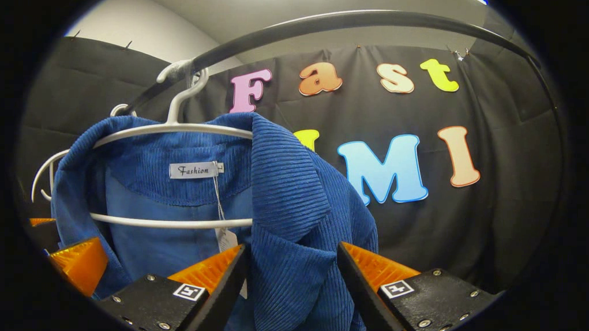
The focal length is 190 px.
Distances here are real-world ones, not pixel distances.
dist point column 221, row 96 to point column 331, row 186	109.6 centimeters
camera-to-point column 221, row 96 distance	101.4 centimeters
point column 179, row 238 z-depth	14.9 centimeters
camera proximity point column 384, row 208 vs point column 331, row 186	point column 331, row 186
